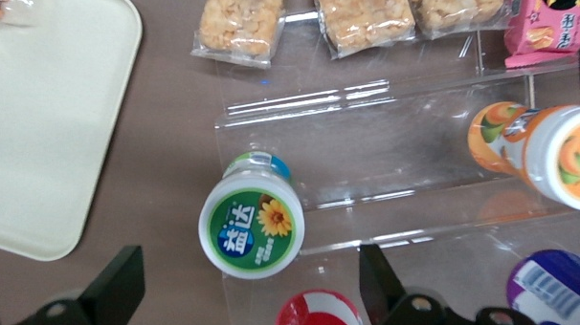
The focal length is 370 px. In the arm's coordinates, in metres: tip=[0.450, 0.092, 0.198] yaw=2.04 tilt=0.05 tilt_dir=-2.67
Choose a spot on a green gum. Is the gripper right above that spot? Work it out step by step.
Green gum: at (251, 229)
Going straight down, the gripper lands at: (259, 220)
Offset right in the picture ≈ -0.004 m
Offset up in the picture ≈ -0.004 m
Picture right, in the arm's axes = (cos(yaw), sin(yaw)) = (cos(2.04), sin(2.04)) = (-0.452, 0.892)
Picture up, in the arm's axes = (-sin(yaw), cos(yaw)) = (-0.892, -0.452)
Move = offset right * picture right + offset up * picture up = -0.004 * (-0.452, 0.892) + (-0.004) * (-0.892, -0.452) = (0.005, -0.002) m
Goal = tip + move = (0.450, 0.092) + (0.005, -0.002) = (0.455, 0.090) m
Distance to move = sqrt(0.005^2 + (-0.002)^2) = 0.005 m
Lined up (within 0.02 m)? 0.005 < 0.02, so yes
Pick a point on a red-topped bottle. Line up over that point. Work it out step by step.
Red-topped bottle: at (319, 324)
Going straight down, the gripper lands at: (259, 220)
Offset right in the picture ≈ 0.029 m
Offset up in the picture ≈ -0.052 m
Picture right, in the arm's axes = (cos(yaw), sin(yaw)) = (cos(2.04), sin(2.04)) = (-0.452, 0.892)
Picture up, in the arm's axes = (-sin(yaw), cos(yaw)) = (-0.892, -0.452)
Move = offset right * picture right + offset up * picture up = 0.029 * (-0.452, 0.892) + (-0.052) * (-0.892, -0.452) = (0.033, 0.049) m
Goal = tip + move = (0.450, 0.092) + (0.033, 0.049) = (0.483, 0.141) m
Distance to move = sqrt(0.033^2 + 0.049^2) = 0.059 m
Lined up before the move (within 0.02 m)? 0.059 >= 0.02, so no
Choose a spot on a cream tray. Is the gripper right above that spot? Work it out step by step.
Cream tray: at (33, 111)
Going straight down, the gripper lands at: (259, 220)
Offset right in the picture ≈ -0.224 m
Offset up in the picture ≈ 0.054 m
Picture right, in the arm's axes = (cos(yaw), sin(yaw)) = (cos(2.04), sin(2.04)) = (-0.452, 0.892)
Picture up, in the arm's axes = (-sin(yaw), cos(yaw)) = (-0.892, -0.452)
Move = offset right * picture right + offset up * picture up = -0.224 * (-0.452, 0.892) + 0.054 * (-0.892, -0.452) = (0.053, -0.224) m
Goal = tip + move = (0.450, 0.092) + (0.053, -0.224) = (0.503, -0.132) m
Distance to move = sqrt(0.053^2 + (-0.224)^2) = 0.230 m
Lined up (within 0.02 m)? 0.230 >= 0.02, so no
